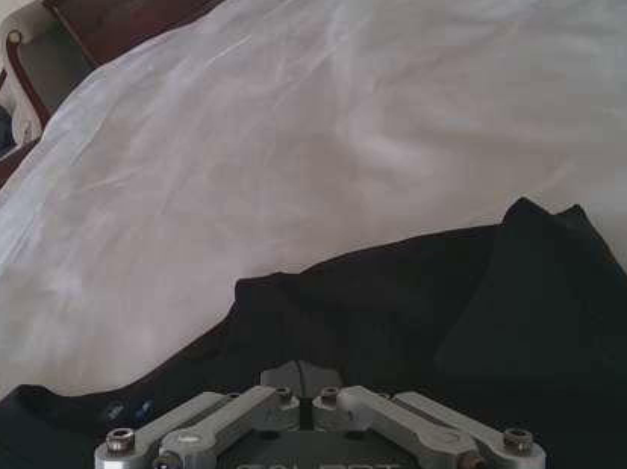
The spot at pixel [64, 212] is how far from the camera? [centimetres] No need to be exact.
64 centimetres

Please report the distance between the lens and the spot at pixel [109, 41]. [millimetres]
2750 millimetres

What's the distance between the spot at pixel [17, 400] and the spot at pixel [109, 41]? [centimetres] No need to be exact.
273 centimetres

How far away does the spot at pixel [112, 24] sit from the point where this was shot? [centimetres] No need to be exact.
271 centimetres

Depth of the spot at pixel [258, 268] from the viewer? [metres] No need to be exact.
0.36 metres

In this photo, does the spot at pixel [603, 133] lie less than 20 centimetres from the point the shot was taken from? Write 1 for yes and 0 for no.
0

